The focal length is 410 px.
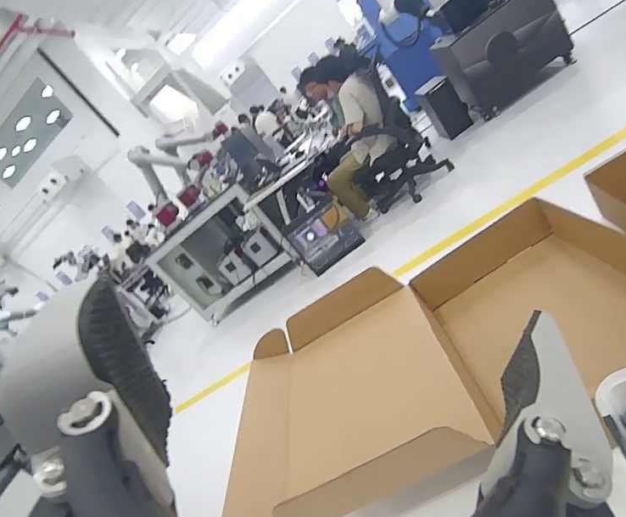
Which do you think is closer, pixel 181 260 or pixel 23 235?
pixel 181 260

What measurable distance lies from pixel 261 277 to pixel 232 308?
1.486 feet

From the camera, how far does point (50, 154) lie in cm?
664.5

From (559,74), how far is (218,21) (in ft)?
19.046

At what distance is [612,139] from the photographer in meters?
2.020

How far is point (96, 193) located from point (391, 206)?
557.4cm

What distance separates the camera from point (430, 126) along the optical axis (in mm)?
4215

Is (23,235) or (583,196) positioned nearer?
(583,196)

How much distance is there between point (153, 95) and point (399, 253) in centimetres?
541.4

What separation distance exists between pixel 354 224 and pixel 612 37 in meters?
2.366

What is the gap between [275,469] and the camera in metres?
0.417

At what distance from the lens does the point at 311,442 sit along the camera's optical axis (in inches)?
17.07

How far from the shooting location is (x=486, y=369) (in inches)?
17.76

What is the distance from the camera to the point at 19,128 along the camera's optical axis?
252.32 inches

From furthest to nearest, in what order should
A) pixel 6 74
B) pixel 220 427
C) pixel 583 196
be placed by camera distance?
1. pixel 6 74
2. pixel 220 427
3. pixel 583 196

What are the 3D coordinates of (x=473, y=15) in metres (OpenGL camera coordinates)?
(1.232, 1.861, -3.174)

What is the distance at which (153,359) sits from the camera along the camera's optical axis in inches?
164.12

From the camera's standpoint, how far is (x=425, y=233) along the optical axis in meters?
2.617

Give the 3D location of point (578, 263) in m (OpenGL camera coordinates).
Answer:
(0.325, -0.005, -0.481)

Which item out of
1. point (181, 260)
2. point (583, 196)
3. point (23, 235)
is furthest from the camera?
point (23, 235)

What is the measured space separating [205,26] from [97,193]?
3339 mm

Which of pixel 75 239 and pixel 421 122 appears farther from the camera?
pixel 75 239

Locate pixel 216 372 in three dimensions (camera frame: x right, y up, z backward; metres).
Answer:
(-0.685, -0.807, -2.833)
